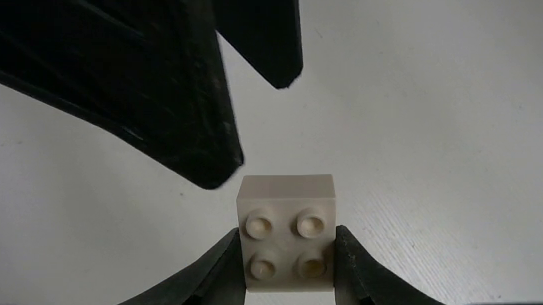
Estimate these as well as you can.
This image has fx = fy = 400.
- the small white brick at (286, 211) span across: 0.030m
